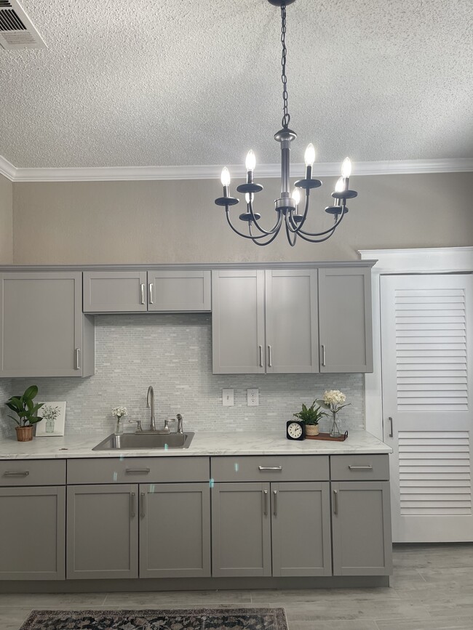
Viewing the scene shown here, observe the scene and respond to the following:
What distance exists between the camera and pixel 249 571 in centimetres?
301

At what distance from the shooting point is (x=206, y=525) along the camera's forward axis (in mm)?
3027

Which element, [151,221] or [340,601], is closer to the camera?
[340,601]

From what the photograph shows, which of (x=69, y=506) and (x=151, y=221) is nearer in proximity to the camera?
(x=69, y=506)

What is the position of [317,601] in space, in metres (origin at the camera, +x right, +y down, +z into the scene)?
(0.49, 1.75, 2.92)

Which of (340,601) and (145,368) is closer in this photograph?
(340,601)

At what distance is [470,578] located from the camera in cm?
316

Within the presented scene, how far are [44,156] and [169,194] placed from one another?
951mm

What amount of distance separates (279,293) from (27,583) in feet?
8.24

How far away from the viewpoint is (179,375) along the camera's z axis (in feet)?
12.2

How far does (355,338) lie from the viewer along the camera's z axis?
341 cm

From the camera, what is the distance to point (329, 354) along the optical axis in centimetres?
340

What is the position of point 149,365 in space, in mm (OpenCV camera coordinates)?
(-676, 390, 3723)

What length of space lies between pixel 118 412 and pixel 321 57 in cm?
267

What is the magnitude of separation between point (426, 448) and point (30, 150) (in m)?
3.66

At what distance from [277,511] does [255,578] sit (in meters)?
0.45

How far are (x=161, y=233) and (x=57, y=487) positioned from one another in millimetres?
1969

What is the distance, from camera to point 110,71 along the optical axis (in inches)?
96.7

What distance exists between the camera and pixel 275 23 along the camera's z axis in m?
2.10

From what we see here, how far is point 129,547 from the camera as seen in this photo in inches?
119

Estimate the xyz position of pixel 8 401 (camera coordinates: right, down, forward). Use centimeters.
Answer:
(-167, 63, 351)
